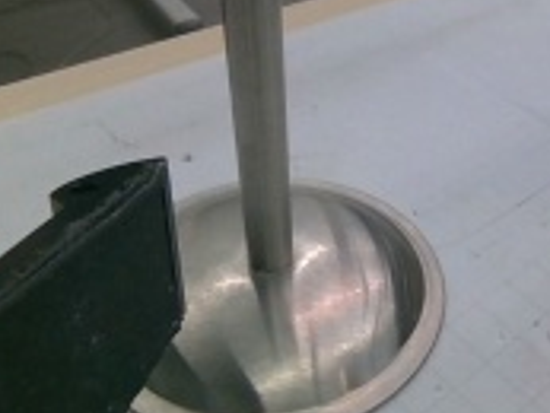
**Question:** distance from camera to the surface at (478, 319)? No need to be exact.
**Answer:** About 29 cm

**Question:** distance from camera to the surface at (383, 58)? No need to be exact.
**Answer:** About 47 cm

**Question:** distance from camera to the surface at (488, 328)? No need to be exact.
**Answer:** About 29 cm

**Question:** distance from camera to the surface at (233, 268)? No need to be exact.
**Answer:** About 32 cm

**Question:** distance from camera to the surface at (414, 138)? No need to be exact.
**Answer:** About 40 cm

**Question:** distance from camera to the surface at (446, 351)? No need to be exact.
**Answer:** About 28 cm

